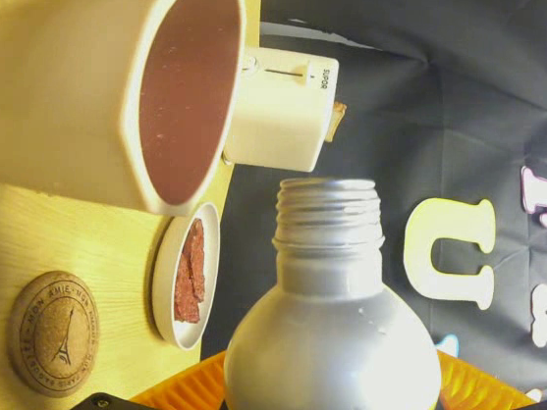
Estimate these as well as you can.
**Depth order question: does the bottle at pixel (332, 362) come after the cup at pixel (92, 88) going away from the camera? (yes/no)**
Yes

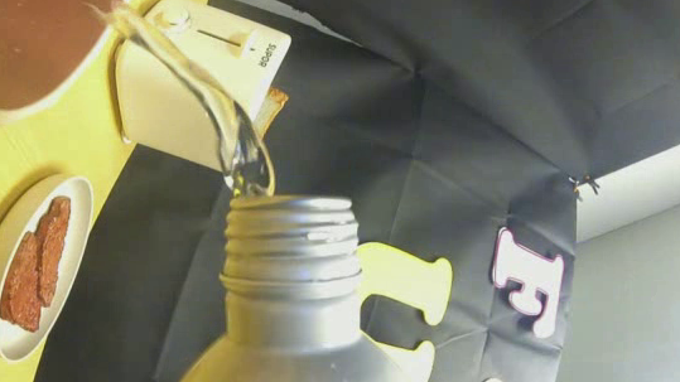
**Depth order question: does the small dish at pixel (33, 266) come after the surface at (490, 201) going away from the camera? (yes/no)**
No

